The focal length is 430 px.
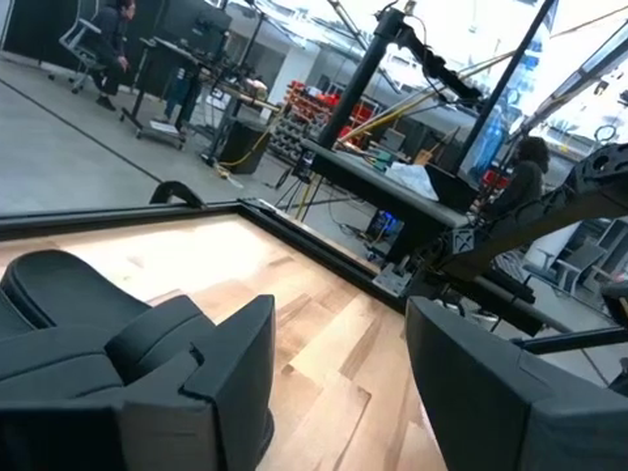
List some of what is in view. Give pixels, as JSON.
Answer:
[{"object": "black slides", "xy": [25, 326]}]

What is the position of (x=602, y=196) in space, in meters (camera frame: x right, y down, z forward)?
(0.320, -0.043, 0.474)

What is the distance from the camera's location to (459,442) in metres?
0.077

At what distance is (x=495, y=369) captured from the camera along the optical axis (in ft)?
0.220

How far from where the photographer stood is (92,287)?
34.5cm

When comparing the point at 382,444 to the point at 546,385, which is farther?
the point at 382,444

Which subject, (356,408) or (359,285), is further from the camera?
(359,285)

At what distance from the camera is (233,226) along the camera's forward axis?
0.725 meters

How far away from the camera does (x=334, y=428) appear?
1.255ft

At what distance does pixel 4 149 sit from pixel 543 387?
317.1cm

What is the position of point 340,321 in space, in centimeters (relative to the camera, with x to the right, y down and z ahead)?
(3.7, 12.0, 59.8)

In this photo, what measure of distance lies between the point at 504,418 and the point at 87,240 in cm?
49.2

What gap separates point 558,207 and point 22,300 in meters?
0.556

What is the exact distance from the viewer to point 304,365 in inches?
17.76

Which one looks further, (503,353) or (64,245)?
(64,245)

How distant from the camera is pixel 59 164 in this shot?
2697 mm

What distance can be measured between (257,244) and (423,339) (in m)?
0.629

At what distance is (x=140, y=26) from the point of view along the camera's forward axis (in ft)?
12.152
